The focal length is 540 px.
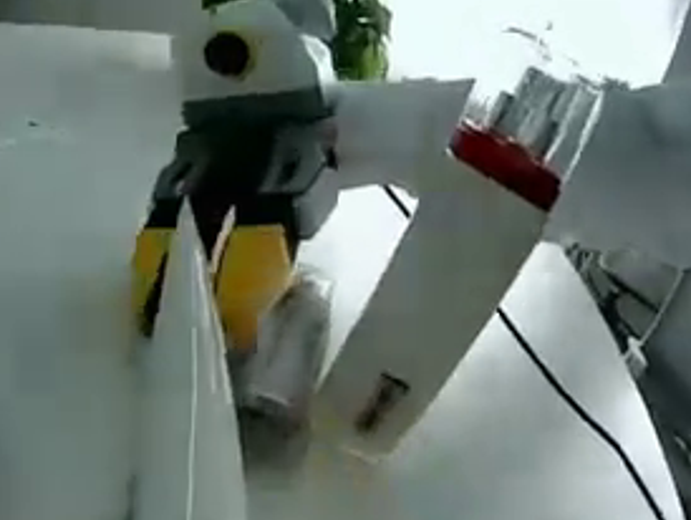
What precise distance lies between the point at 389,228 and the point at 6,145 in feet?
1.09

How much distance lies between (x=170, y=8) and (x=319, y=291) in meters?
2.58

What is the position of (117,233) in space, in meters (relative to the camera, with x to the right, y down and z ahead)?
(-0.121, -0.017, 0.268)

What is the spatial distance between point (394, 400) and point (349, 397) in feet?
0.06

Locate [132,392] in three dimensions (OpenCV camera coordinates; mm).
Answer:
(-75, 47, 175)

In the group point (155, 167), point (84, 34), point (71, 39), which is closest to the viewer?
point (155, 167)

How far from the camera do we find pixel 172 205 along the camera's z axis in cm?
23.3

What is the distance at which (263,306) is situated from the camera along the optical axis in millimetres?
192

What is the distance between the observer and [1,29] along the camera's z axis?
767 mm

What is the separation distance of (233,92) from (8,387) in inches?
6.80

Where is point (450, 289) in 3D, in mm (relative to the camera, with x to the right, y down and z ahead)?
(35, 8, 173)

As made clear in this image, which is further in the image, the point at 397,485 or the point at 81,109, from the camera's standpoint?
the point at 81,109

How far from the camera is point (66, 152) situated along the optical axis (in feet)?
1.12

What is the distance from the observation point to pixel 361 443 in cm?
19.8

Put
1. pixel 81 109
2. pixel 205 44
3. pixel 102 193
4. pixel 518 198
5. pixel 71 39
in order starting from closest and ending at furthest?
pixel 518 198
pixel 205 44
pixel 102 193
pixel 81 109
pixel 71 39

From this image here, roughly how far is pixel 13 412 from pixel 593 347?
0.54 metres

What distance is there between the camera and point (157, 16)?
2.35m

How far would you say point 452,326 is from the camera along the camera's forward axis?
0.18 meters

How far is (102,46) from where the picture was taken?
2.827 ft

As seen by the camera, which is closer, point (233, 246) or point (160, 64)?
point (233, 246)

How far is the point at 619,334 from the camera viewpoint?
83.75 inches

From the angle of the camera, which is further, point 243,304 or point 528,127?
point 243,304

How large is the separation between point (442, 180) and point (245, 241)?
0.08 meters
